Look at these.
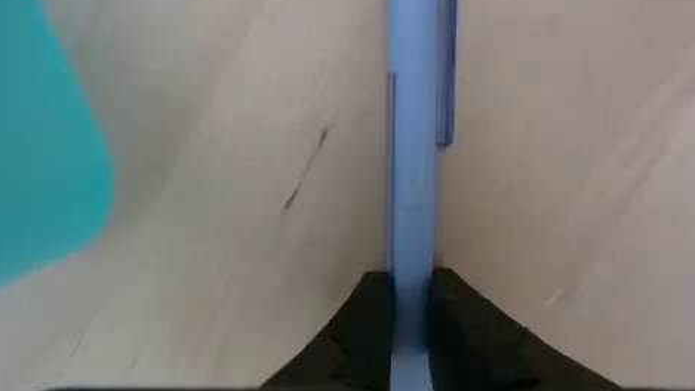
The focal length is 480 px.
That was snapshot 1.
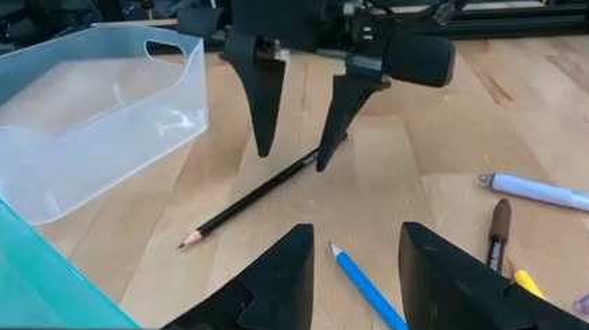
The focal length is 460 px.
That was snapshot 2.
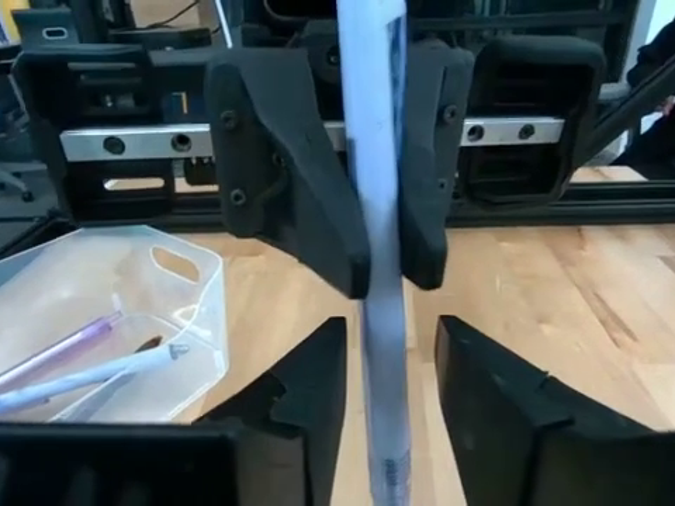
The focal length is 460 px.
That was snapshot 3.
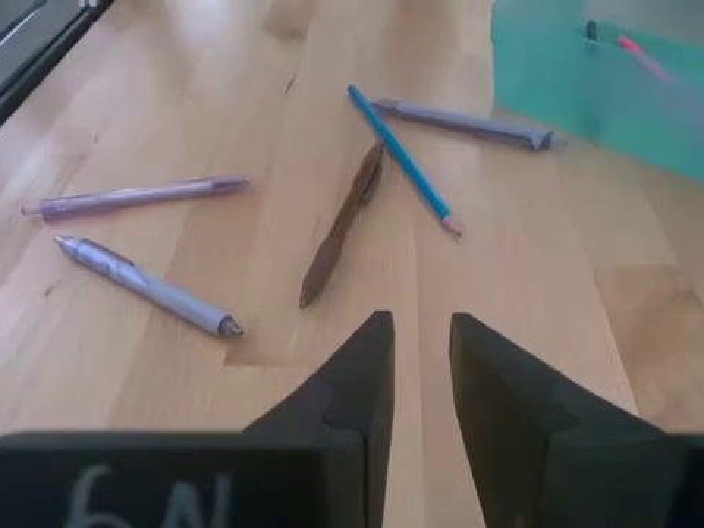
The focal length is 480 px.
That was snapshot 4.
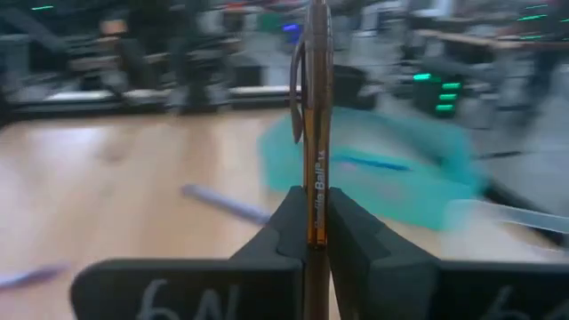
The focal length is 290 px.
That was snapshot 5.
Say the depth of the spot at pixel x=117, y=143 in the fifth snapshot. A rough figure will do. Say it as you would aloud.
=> Fifty centimetres
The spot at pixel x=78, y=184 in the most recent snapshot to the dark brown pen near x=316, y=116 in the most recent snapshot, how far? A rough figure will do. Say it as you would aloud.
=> Forty-one centimetres
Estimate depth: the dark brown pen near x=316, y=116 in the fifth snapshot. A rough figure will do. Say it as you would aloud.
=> Nine centimetres
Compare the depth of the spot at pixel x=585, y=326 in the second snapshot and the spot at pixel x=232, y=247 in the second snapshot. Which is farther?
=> The spot at pixel x=232, y=247 in the second snapshot
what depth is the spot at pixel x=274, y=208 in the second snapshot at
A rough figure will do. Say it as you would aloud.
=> Thirty-two centimetres
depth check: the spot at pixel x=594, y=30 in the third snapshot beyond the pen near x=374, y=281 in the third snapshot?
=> Yes
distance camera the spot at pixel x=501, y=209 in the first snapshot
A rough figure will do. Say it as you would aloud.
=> Nine centimetres
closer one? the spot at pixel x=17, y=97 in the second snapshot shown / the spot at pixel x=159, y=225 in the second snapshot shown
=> The spot at pixel x=159, y=225 in the second snapshot shown
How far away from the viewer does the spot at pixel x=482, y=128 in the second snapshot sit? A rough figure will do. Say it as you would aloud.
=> Thirty-nine centimetres
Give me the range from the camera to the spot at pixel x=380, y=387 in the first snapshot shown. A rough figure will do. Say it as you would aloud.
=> Six centimetres
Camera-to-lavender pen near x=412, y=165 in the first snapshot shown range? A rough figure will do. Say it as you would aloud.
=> Nine centimetres
